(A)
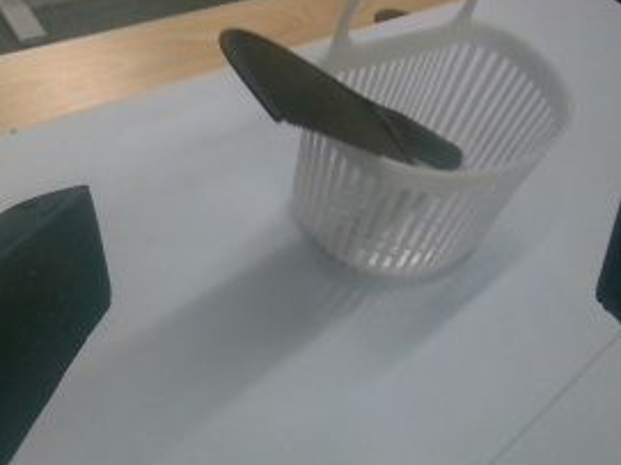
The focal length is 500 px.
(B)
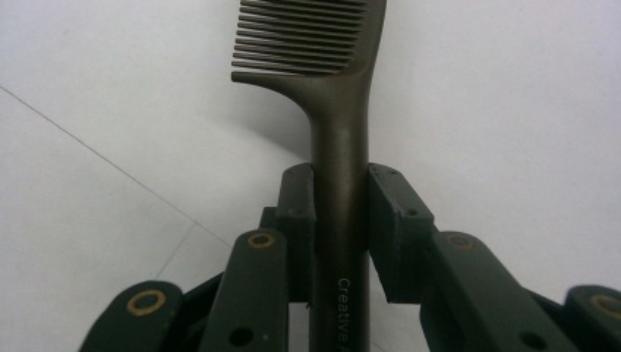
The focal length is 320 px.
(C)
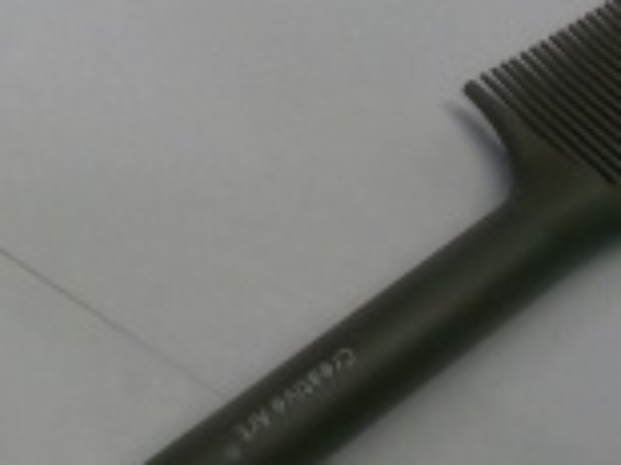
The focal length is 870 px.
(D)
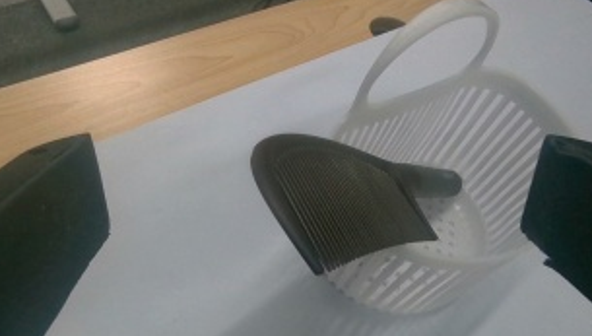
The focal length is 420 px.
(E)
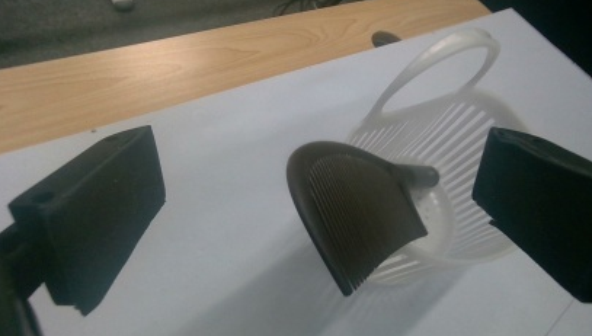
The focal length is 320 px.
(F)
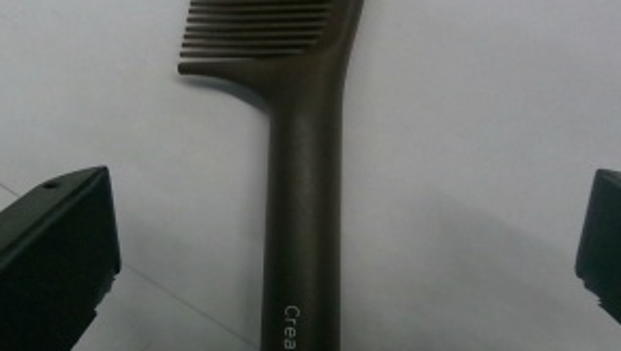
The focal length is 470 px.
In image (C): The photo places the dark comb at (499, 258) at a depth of 166 millimetres.
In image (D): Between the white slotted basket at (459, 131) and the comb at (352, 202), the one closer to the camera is the comb.
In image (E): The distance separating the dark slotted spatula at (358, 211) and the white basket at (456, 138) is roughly 165 millimetres.
